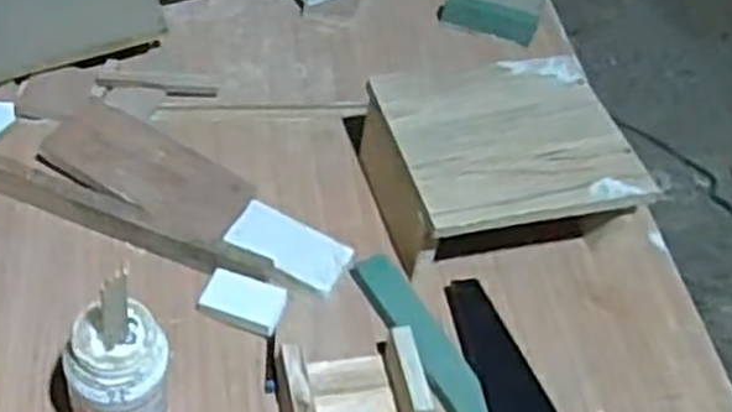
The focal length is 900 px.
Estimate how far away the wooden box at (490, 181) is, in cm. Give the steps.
Endpoints: (368, 187), (617, 125)
Physical size ≈ 25.9 cm
Size in the image = √((617 - 368)² + (187 - 125)²) = 257 px
Distance = focal length · physical size / size in the image = 900 · 25.9 / 257 = 90.7 cm
